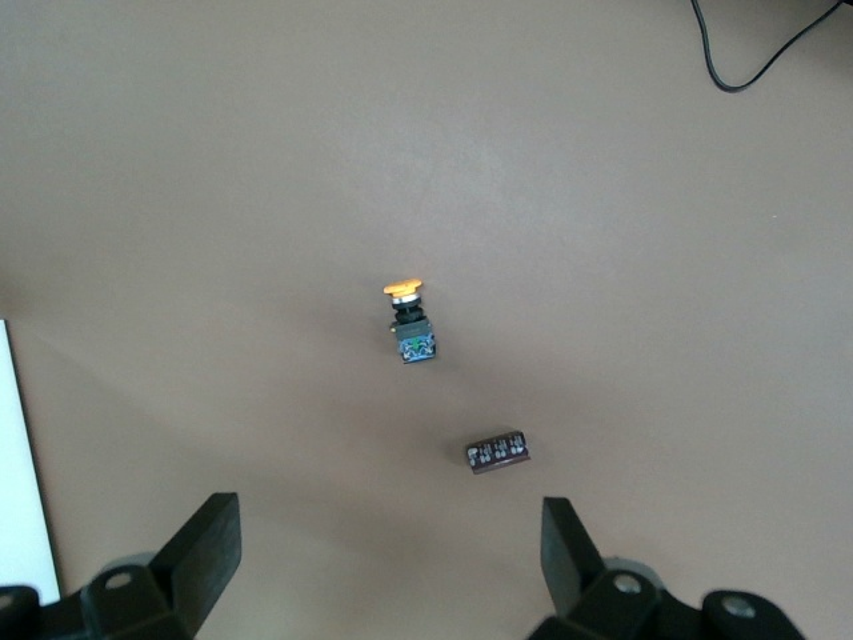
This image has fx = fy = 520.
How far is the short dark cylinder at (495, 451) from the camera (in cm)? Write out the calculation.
Real size ~ 6.2 cm
Endpoints: (468, 460), (526, 443)
Size in the image = sqrt((526 - 468)**2 + (460 - 443)**2) = 60 px
Distance from the camera = focal length * real size / size in the image = 520 * 6.2 / 60 = 53.7 cm
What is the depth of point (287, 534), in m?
0.59
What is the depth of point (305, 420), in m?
0.57
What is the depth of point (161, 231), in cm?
54.7
